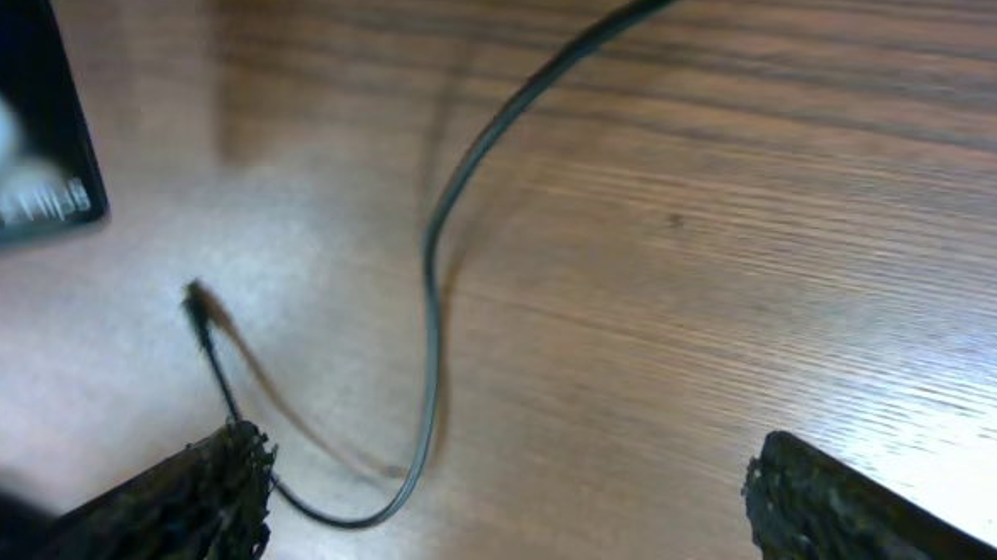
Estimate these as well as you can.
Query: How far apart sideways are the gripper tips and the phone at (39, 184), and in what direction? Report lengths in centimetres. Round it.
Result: left: 16cm
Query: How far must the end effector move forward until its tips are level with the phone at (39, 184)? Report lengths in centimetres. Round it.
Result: approx. 11cm
